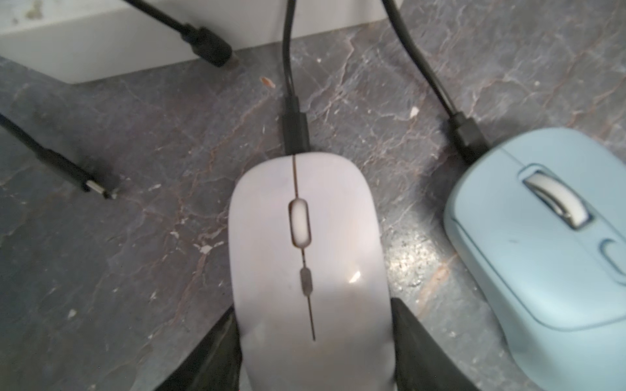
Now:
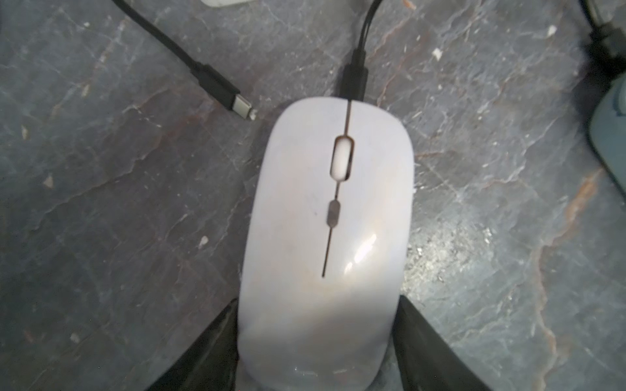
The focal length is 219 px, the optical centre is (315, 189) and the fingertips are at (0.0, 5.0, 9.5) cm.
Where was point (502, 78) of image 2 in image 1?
[361, 161]
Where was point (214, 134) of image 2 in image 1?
[77, 212]
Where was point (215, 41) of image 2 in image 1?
[74, 119]
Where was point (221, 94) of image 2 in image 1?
[70, 179]
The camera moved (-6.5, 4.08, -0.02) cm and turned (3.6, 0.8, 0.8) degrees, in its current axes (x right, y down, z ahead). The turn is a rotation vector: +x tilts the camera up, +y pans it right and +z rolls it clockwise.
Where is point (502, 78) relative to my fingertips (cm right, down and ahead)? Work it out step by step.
In image 1: (361, 161)
Lens distortion: small
With the camera's turn undone = (361, 161) rotated by (-3.6, -0.8, -0.8) degrees = (357, 174)
Parallax in x = 357 - 502 = -145 px
Pixels from centre = 357 - 315 = 42 px
Depth = (focal length × move right - pixels from centre × move ahead) / parallax = (219 × (-6.5) - 42 × (-0.02)) / (-145) = (-1423.5 - (-0.84)) / (-145) = -1422.66 / (-145) = 9.8 cm
Right of the camera ≈ 8.4 cm
Down from the camera ≈ -4.7 cm
Offset = (right, down, depth) - fingertips = (8.4, -4.7, 9.8) - (0.0, 5.0, 9.5) = (8.4, -9.7, 0.3) cm
If I closed now, would that point be between the fingertips? no
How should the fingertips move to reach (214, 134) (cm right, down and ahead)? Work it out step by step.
In image 1: (77, 212)
Lens distortion: small
With the camera's turn undone = (77, 212) rotated by (-3.6, -0.8, -0.8) degrees = (68, 230)
Parallax in x = 68 - 214 = -146 px
Pixels from centre = 68 - 315 = -247 px
Depth = (focal length × move right - pixels from centre × move ahead) / parallax = (219 × (-6.5) - (-247) × (-0.02)) / (-146) = (-1423.5 - 4.94) / (-146) = -1428.44 / (-146) = 9.8 cm
Right of the camera = (x - centre x) × depth / focal length = (214 - 315) × 9.8 / 219 = -4.5 cm
Down from the camera = (y - centre y) × depth / focal length = (134 - 189) × 9.8 / 219 = -2.5 cm
Offset = (right, down, depth) - fingertips = (-4.5, -2.5, 9.8) - (0.0, 5.0, 9.5) = (-4.5, -7.5, 0.3) cm
If I closed now, would that point be between the fingertips? no
